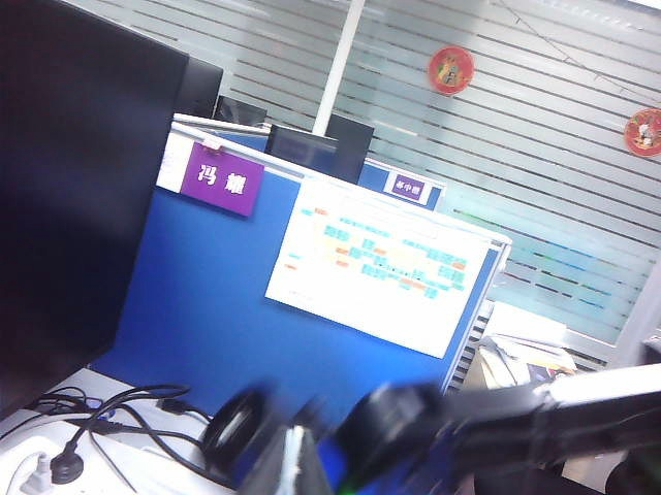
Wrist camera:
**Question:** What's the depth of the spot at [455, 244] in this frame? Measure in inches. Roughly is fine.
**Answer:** 26 in.

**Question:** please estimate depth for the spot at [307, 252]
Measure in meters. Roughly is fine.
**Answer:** 0.68 m.

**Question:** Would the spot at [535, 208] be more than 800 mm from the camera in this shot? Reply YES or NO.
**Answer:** YES.

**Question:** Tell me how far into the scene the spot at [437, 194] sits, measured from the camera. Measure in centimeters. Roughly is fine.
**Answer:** 161 cm.

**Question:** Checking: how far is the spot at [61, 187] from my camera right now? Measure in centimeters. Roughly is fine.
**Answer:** 38 cm.

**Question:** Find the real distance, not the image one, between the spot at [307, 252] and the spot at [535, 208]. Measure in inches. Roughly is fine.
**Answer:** 44 in.

